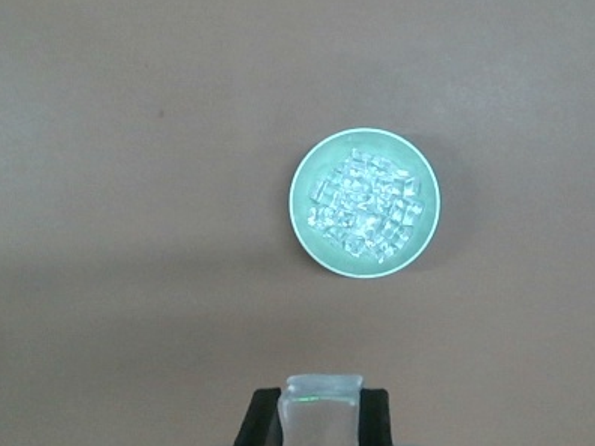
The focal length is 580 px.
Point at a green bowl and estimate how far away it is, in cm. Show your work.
Pixel: (332, 150)
Opposite edges: (289, 202), (439, 202)
Size in the image = 439 - 289 = 150 px
Real size ≈ 13.8 cm
Distance from the camera = focal length * real size / size in the image = 580 * 13.8 / 150 = 53.4 cm
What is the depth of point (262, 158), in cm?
57.2
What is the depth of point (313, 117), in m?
0.568
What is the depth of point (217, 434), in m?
0.597
